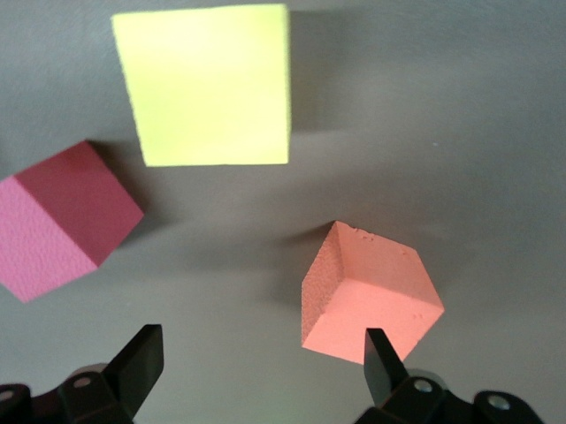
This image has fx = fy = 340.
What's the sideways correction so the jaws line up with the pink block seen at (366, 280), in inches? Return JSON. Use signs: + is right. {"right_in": 2}
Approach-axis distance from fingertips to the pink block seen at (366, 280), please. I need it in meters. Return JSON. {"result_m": 0.02}
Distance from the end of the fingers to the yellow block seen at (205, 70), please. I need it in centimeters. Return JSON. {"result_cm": 12}
